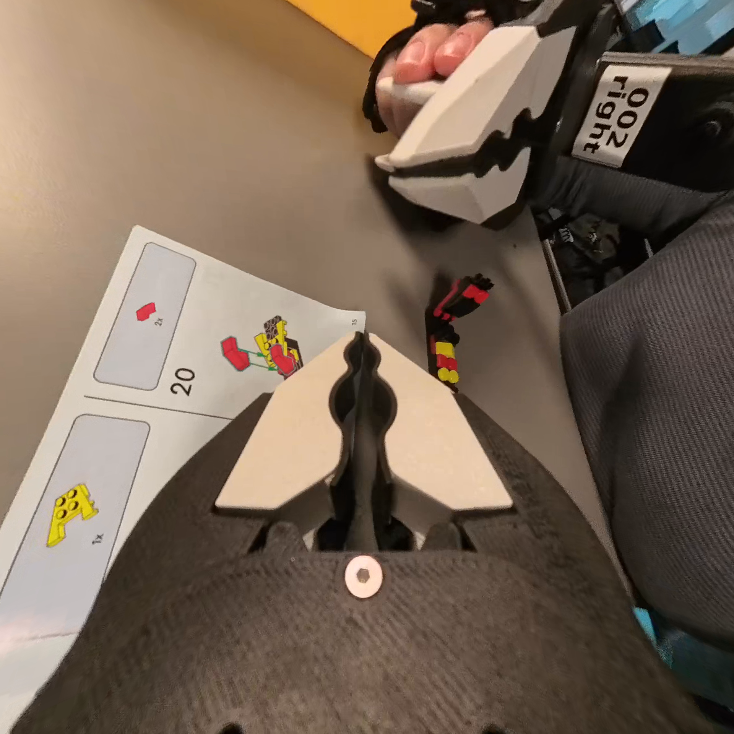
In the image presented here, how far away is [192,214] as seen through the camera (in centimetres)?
13.0

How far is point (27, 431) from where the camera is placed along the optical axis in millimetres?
85

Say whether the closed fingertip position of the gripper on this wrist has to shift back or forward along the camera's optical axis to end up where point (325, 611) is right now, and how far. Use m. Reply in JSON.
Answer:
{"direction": "back", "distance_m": 0.106}

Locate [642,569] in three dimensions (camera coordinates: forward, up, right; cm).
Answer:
(25.2, -16.6, 22.5)

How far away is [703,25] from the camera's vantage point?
302.8 cm

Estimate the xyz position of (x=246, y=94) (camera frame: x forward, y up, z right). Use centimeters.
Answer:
(16.5, 14.6, -6.5)

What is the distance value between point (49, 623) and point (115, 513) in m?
0.03

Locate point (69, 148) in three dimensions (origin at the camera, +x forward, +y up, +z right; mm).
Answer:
(110, 78, -106)

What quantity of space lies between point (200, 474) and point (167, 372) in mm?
53

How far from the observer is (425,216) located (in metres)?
0.24

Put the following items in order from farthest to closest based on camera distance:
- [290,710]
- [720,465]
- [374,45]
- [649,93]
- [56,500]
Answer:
1. [374,45]
2. [720,465]
3. [649,93]
4. [56,500]
5. [290,710]

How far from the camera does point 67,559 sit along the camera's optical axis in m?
0.08

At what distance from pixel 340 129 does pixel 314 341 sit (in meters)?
0.16

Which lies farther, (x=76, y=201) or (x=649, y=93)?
(x=649, y=93)

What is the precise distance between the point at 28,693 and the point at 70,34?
0.700ft

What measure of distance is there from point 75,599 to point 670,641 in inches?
17.47

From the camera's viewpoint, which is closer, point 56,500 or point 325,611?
point 325,611

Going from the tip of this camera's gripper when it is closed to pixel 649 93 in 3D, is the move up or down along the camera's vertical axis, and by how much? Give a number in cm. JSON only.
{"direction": "up", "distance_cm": 11.5}

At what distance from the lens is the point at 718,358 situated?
219 millimetres

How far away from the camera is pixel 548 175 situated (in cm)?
17.4

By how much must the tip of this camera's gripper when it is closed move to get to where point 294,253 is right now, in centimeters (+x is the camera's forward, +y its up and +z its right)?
(0.4, 4.2, -3.7)

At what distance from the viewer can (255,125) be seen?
16.3 cm

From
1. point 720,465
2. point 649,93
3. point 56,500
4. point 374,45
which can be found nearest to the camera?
point 56,500

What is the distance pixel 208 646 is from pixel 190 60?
0.23 m

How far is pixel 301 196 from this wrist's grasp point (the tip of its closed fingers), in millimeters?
87

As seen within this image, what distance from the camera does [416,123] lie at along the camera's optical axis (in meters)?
0.09

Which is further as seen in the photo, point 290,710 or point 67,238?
point 67,238
